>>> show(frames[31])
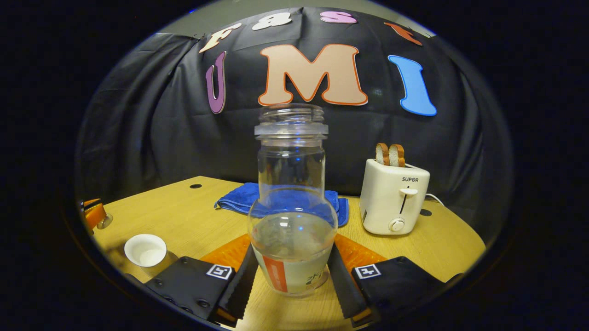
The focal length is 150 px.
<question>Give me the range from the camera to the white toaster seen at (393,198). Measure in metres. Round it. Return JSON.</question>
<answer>{"result_m": 0.23}</answer>
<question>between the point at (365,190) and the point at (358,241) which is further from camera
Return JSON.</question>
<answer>{"result": "point at (365,190)"}</answer>
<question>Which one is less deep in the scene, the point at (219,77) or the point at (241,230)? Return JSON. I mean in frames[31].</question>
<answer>{"result": "point at (241,230)"}</answer>
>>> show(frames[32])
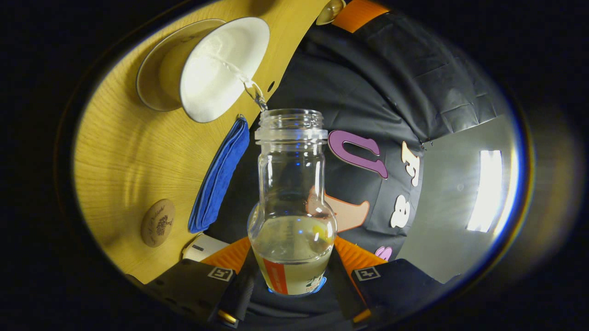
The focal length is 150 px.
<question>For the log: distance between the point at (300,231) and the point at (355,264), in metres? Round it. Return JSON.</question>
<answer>{"result_m": 0.05}</answer>
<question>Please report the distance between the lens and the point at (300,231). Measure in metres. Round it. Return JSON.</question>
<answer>{"result_m": 0.08}</answer>
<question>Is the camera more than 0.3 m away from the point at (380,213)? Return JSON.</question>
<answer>{"result": true}</answer>
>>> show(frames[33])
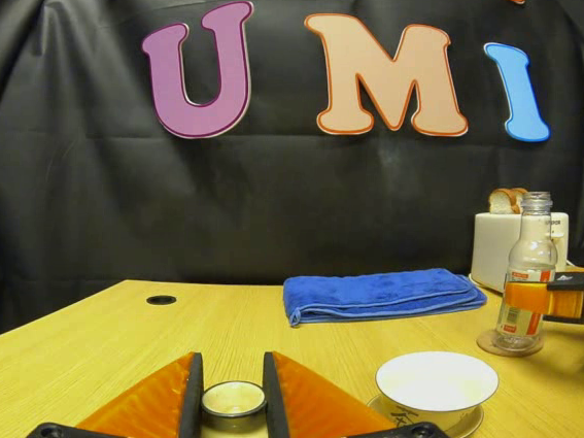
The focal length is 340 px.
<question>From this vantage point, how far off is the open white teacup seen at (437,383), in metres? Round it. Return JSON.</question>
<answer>{"result_m": 0.17}</answer>
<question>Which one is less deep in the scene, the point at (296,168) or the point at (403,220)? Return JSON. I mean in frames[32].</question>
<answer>{"result": "point at (296,168)"}</answer>
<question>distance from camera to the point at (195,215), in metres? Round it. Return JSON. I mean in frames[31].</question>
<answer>{"result_m": 0.32}</answer>
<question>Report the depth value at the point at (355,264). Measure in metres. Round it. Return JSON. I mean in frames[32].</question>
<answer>{"result_m": 0.08}</answer>
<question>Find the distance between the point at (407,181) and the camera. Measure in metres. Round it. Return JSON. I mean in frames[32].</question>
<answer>{"result_m": 0.81}</answer>
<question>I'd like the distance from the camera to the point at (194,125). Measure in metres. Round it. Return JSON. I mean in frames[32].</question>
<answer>{"result_m": 0.20}</answer>
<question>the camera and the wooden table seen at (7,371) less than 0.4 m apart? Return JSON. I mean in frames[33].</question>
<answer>{"result": true}</answer>
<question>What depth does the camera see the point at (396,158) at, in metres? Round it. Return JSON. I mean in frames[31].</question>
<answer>{"result_m": 0.30}</answer>
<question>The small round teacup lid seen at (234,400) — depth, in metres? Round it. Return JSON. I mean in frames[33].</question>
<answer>{"result_m": 0.11}</answer>
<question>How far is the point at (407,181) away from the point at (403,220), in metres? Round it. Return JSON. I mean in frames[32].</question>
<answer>{"result_m": 0.31}</answer>
